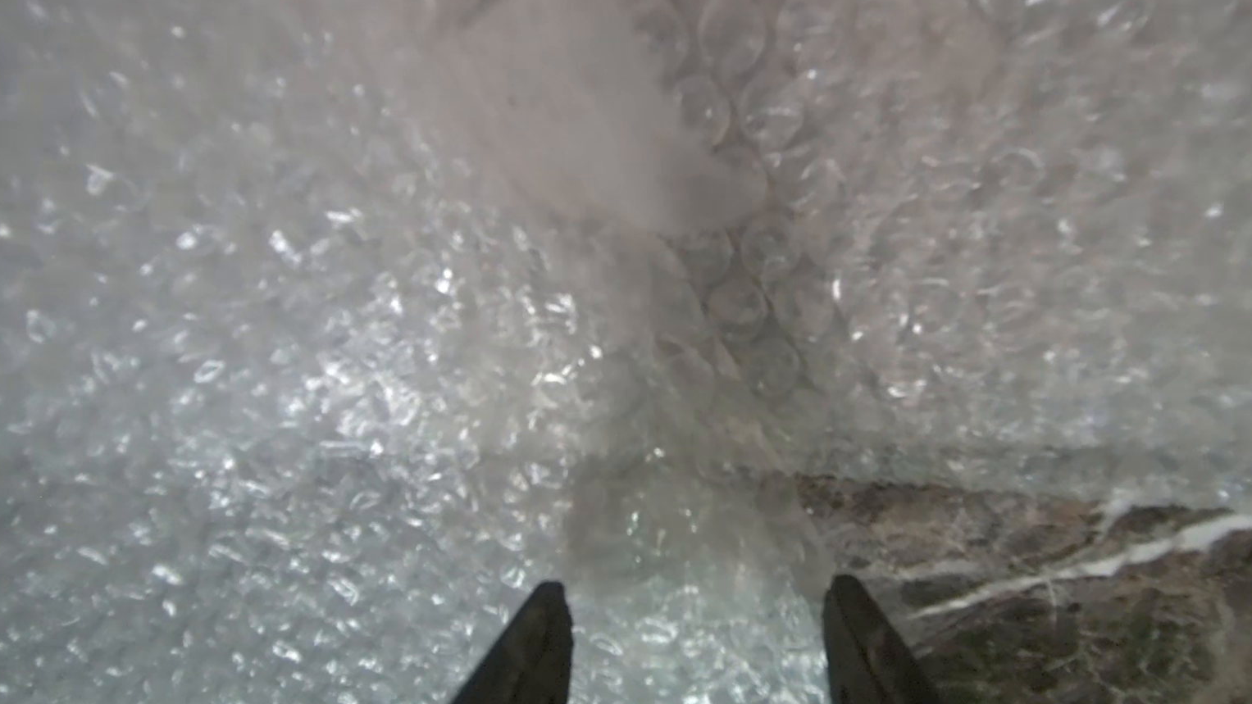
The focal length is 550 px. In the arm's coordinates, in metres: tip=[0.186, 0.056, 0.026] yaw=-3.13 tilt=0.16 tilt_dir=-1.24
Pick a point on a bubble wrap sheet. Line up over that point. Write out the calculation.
Bubble wrap sheet: at (1079, 57)
Going straight down, the gripper lands at: (704, 526)
Gap right in the picture ≈ 0.052 m
Gap up in the picture ≈ 0.083 m
Picture right, in the arm's axes = (cos(yaw), sin(yaw)) = (cos(-3.13), sin(-3.13)) = (-1.000, -0.012)
Picture up, in the arm's axes = (-sin(yaw), cos(yaw)) = (0.012, -1.000)
Move = gap right × picture right + gap up × picture up = 0.052 × (-1.000, -0.012) + 0.083 × (0.012, -1.000) = (-0.051, -0.084) m
Target = tip + move = (0.186, 0.056) + (-0.051, -0.084) = (0.135, -0.028) m
Length of the move = √((-0.051)² + (-0.084)²) = 0.098 m
Lined up before moving (within 0.02 m)? 0.098 ≥ 0.02, so no
